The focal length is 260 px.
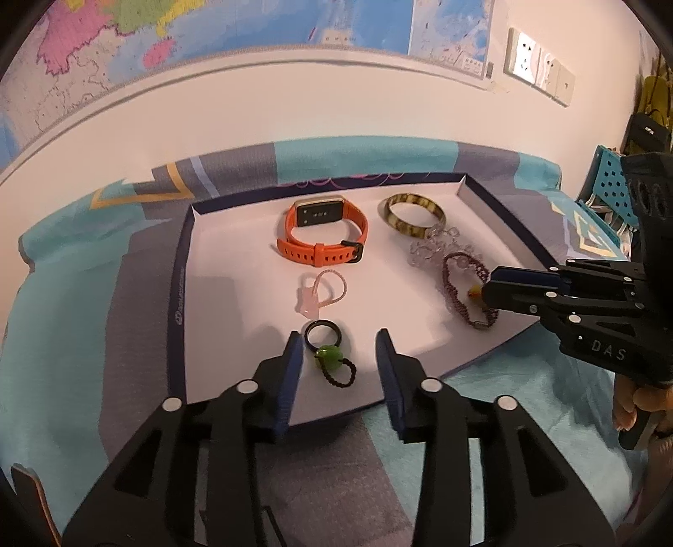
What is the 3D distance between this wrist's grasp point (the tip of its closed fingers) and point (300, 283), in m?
0.061

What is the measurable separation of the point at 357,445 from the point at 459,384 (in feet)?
0.237

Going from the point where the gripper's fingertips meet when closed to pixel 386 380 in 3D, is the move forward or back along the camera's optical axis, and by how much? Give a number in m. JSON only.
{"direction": "back", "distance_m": 0.039}

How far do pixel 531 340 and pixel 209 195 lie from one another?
1.124 ft

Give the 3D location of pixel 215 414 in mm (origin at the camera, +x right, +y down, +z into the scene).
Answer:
(-38, 44, 64)

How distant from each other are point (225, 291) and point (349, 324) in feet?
0.293

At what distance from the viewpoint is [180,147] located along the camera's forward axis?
0.223 m

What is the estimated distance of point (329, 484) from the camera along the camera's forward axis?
3.81 inches

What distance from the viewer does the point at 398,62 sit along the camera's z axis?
0.224 metres

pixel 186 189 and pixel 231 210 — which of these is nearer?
pixel 231 210

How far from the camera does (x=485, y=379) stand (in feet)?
0.450

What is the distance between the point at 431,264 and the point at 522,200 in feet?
0.794

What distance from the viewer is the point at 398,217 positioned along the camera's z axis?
22.0 cm

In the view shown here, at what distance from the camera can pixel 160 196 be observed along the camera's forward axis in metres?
0.232

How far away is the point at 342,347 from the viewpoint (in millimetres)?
149

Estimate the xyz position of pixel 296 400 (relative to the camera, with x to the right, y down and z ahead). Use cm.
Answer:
(-2.2, 6.9, 12.6)

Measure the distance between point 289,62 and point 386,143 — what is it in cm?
15.2

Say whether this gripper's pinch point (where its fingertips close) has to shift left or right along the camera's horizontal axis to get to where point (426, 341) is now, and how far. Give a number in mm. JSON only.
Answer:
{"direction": "right", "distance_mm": 57}

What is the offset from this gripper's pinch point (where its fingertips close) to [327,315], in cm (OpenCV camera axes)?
(-0.7, -0.7, 3.3)

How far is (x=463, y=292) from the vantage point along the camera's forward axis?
182 millimetres

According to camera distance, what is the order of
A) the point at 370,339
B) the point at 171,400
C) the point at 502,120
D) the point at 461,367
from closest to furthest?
the point at 171,400, the point at 461,367, the point at 370,339, the point at 502,120

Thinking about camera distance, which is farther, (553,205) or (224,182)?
(553,205)

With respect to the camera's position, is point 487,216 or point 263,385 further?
point 487,216

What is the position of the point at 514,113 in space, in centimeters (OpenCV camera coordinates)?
(30.3, -27.1, 30.5)

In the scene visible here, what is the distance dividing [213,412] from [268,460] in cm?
6.3

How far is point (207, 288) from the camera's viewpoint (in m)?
0.170

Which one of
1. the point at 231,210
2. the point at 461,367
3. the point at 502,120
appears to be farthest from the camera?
the point at 502,120
